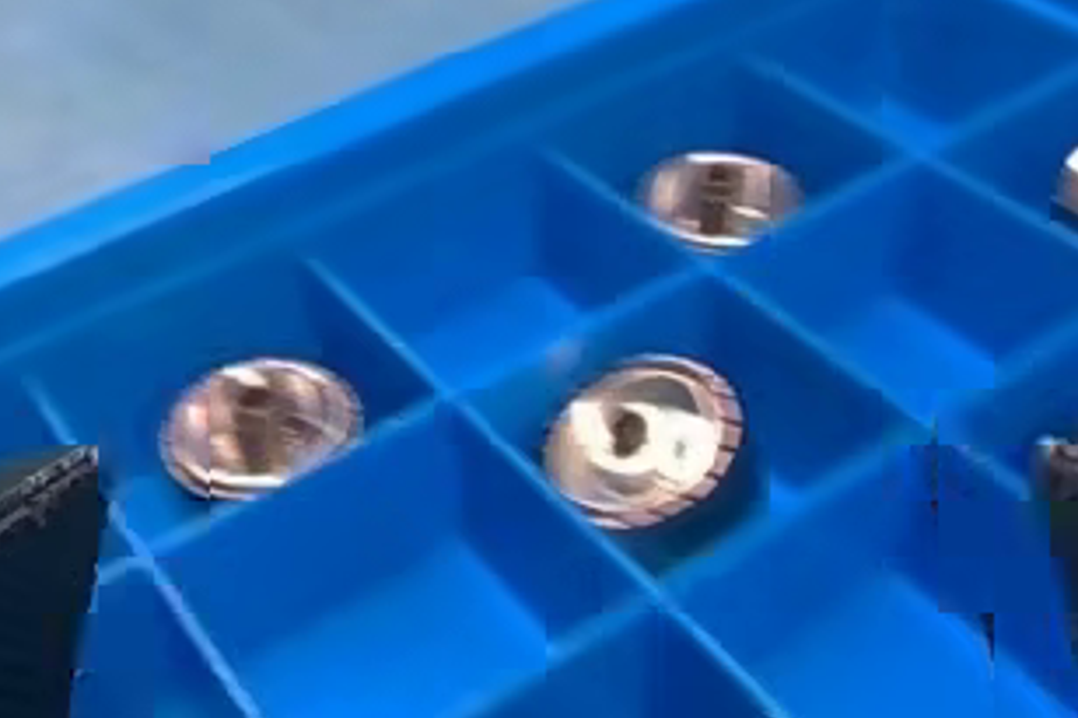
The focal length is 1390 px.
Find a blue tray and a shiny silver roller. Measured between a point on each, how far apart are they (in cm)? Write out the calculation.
Blue tray: at (358, 681), depth ~ 23.2 cm
Shiny silver roller: at (260, 422), depth ~ 24.6 cm
Difference across the image ~ 4.6 cm
Depth difference = 24.6 - 23.2 = 1.4 cm
Straight-line distance = sqrt(difference across the image**2 + depth difference**2) = sqrt(4.6**2 + 1.4**2) = 4.8 cm
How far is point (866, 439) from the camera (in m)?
0.233
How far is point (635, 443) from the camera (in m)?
0.236
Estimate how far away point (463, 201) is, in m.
0.270
